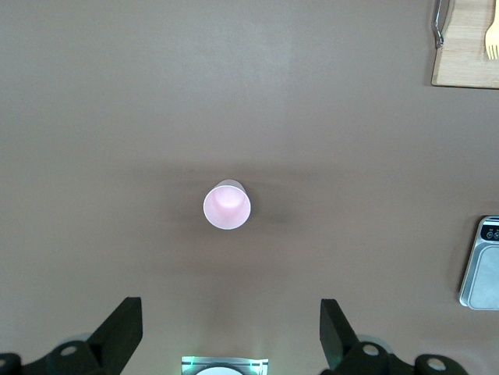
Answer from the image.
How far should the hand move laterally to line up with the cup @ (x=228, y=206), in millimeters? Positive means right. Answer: -34
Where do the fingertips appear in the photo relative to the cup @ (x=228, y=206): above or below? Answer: below
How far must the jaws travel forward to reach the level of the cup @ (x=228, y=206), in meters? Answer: 0.386
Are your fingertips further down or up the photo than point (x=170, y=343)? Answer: up
